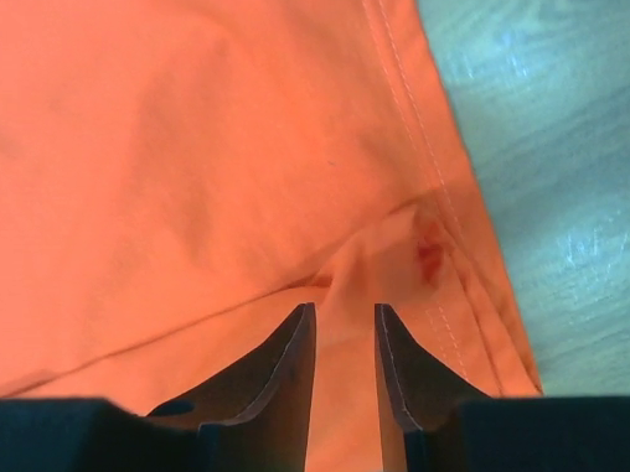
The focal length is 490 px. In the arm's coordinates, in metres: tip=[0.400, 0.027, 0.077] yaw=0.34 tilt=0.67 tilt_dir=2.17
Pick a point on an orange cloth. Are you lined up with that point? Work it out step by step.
Orange cloth: at (212, 143)
Going straight down, the gripper lands at: (376, 265)
Gap right in the picture ≈ -0.071 m
Gap up in the picture ≈ 0.052 m
Picture right, in the arm's axes = (cos(yaw), sin(yaw)) = (cos(0.34), sin(0.34)) = (0.943, 0.333)
Picture up, in the arm's axes = (-sin(yaw), cos(yaw)) = (-0.333, 0.943)
Move = gap right * picture right + gap up * picture up = -0.071 * (0.943, 0.333) + 0.052 * (-0.333, 0.943) = (-0.084, 0.025) m
Goal = tip + move = (0.400, 0.027) + (-0.084, 0.025) = (0.316, 0.052) m
Length of the move = sqrt((-0.084)^2 + 0.025^2) = 0.088 m
Lined up (within 0.02 m)? 0.088 >= 0.02, so no
